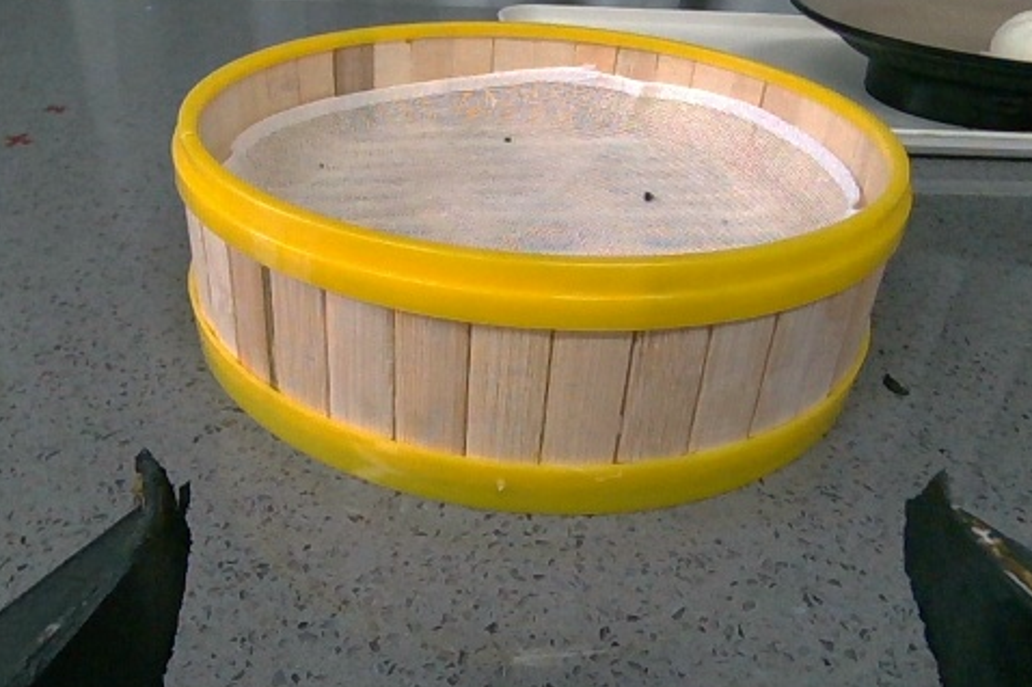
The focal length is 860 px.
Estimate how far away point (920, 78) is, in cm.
47.2
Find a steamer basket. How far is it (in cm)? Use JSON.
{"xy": [465, 374], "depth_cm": 19.3}
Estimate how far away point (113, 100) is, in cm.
46.7
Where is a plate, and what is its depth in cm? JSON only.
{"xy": [920, 81], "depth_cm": 47.4}
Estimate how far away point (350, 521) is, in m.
0.206
